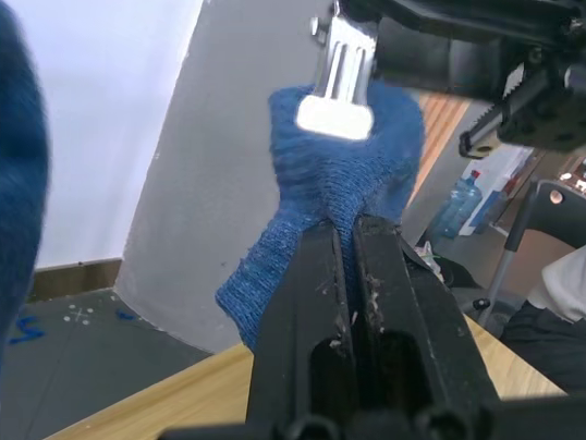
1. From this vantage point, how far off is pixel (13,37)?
0.125 meters.
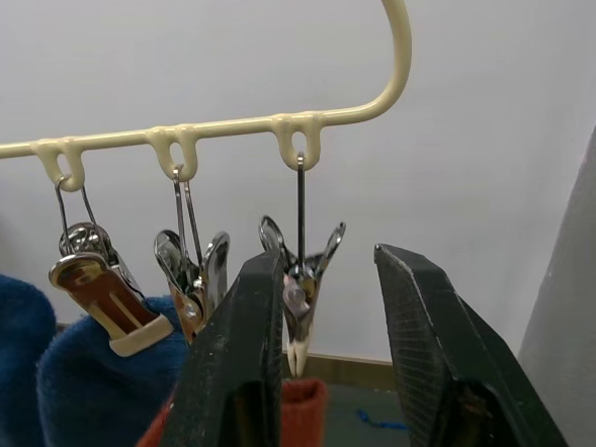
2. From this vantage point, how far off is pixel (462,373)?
0.062 meters.
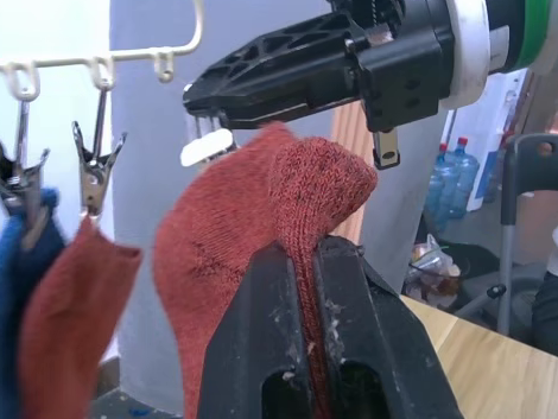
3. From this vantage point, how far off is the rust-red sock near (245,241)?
0.111 meters.
